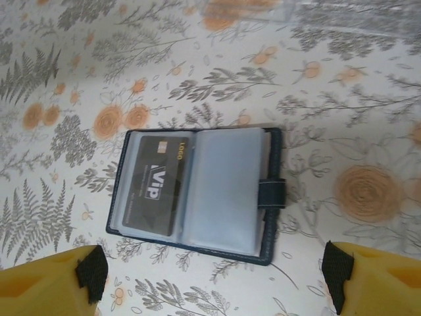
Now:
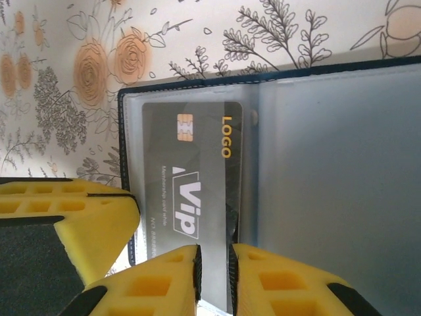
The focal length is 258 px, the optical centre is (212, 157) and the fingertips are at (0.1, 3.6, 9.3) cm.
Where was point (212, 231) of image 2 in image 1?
[166, 194]
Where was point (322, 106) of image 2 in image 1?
[220, 141]
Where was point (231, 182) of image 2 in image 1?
[180, 170]
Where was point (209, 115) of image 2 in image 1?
[174, 142]
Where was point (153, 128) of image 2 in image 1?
[145, 147]
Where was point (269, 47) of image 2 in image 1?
[203, 121]
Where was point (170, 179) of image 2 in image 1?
[148, 171]
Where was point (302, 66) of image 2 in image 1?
[213, 128]
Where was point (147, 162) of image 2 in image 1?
[137, 164]
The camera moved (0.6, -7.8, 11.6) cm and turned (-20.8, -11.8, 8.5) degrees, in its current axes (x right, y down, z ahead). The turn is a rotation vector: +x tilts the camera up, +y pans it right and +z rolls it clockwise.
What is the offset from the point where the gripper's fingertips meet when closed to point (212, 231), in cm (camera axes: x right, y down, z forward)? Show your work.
Match in image 1: (166, 194)
Lens distortion: small
With the camera's turn undone = (166, 194) rotated by (20.8, 11.8, -8.5) degrees = (219, 102)
Shift in y = 102 - 231 = -129 px
Pixels from centre = 102 - 157 = -55 px
Depth = (focal length * move down - pixels from centre * move ahead) / shift = (258 * (-7.8) - (-55) * 11.6) / (-129) = (-2012.4 - (-638)) / (-129) = -1374.4 / (-129) = 10.7 cm
Right of the camera = (x - centre x) * depth / focal length = (212 - 212) * 10.7 / 258 = 0.0 cm
Down from the camera = (y - centre y) * depth / focal length = (231 - 157) * 10.7 / 258 = 3.1 cm
Offset = (right, down, depth) - fingertips = (0.0, 3.1, 10.7) - (0.1, 3.6, 9.3) = (-0.1, -0.5, 1.4) cm
Between the fingers? maybe
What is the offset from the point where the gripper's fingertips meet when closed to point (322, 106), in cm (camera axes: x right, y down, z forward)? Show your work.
Match in image 1: (220, 141)
Lens distortion: small
With the camera's turn undone = (220, 141) rotated by (20.8, 11.8, -8.5) degrees = (268, 33)
Shift in y = 33 - 106 = -73 px
Pixels from centre = 33 - 157 = -124 px
Depth = (focal length * move down - pixels from centre * move ahead) / shift = (258 * (-7.8) - (-124) * 11.6) / (-73) = (-2012.4 - (-1438.4)) / (-73) = -574 / (-73) = 7.9 cm
Right of the camera = (x - centre x) * depth / focal length = (322 - 212) * 7.9 / 258 = 3.4 cm
Down from the camera = (y - centre y) * depth / focal length = (106 - 157) * 7.9 / 258 = -1.6 cm
Offset = (right, down, depth) - fingertips = (3.4, -1.6, 7.9) - (0.1, 3.6, 9.3) = (3.3, -5.2, -1.4) cm
Between the fingers? no
